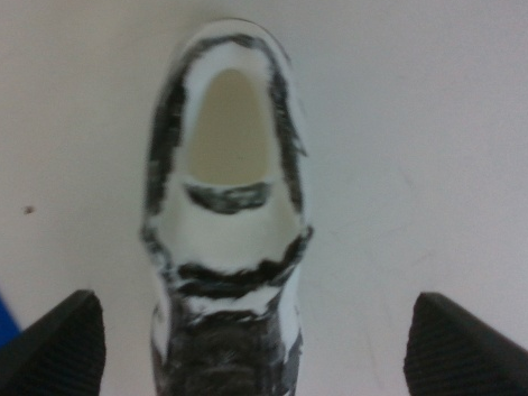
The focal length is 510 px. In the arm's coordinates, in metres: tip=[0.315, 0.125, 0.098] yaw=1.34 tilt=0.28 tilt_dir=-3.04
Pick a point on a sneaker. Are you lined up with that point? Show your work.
Sneaker: pixel (228, 217)
Going straight down, the gripper lands at: (260, 293)
Error right in the image: about -0.009 m
Error up in the image: about 0.022 m
Image right, in the arm's axes = (cos(yaw), sin(yaw)) = (cos(1.34), sin(1.34)) = (0.229, 0.973)
Image up, in the arm's axes = (-sin(yaw), cos(yaw)) = (-0.973, 0.229)
Move = error right * image right + error up * image up = -0.009 * (0.229, 0.973) + 0.022 * (-0.973, 0.229) = (-0.023, -0.004) m
Target = tip + move = (0.315, 0.125) + (-0.023, -0.004) = (0.292, 0.121) m
Length of the move = sqrt((-0.023)^2 + (-0.004)^2) = 0.023 m
Lined up (within 0.02 m)? 0.023 >= 0.02, so no
